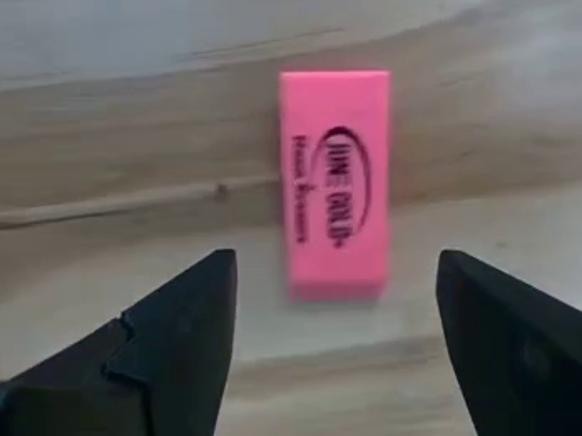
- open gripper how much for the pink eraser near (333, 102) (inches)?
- 0.8 in.
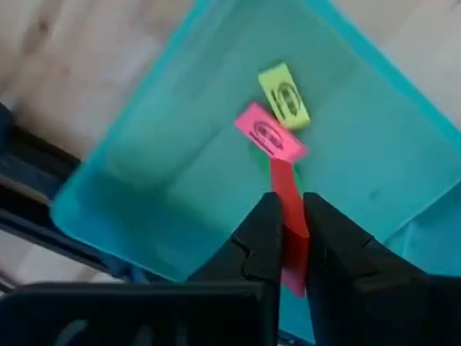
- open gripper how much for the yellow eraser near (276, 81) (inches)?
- 0.8 in.
